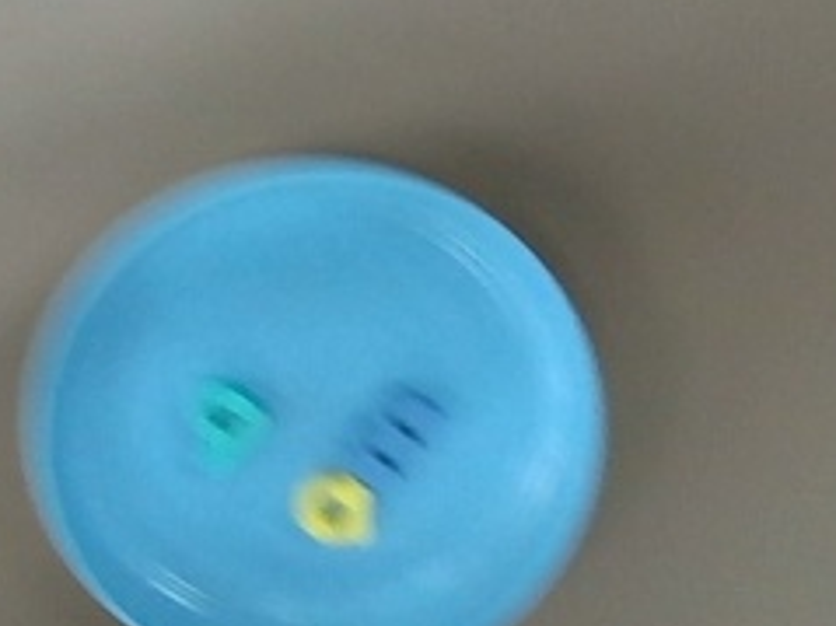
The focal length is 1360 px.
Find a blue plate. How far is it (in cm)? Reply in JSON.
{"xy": [313, 407], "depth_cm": 49.2}
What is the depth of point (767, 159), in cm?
48.4
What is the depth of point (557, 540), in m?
0.481
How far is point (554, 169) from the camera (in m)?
0.481
